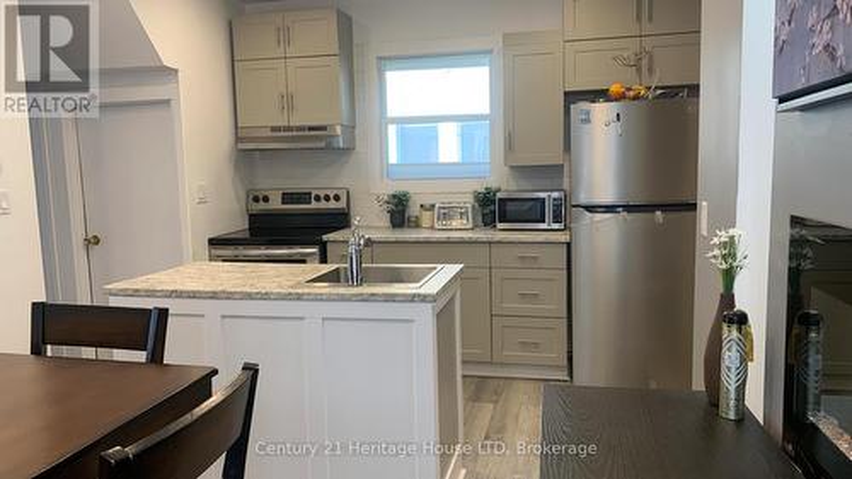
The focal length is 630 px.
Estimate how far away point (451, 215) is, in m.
4.32
